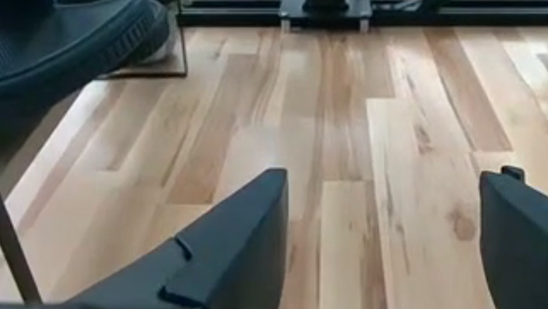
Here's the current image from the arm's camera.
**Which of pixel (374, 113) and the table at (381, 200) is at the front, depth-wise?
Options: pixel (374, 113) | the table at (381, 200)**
the table at (381, 200)

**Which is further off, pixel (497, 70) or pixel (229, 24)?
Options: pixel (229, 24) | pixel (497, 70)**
pixel (229, 24)

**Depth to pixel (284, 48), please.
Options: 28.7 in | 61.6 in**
28.7 in

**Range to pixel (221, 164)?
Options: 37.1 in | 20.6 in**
20.6 in

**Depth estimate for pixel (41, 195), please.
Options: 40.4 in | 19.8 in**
19.8 in

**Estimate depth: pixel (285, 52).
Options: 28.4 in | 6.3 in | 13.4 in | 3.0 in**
28.4 in

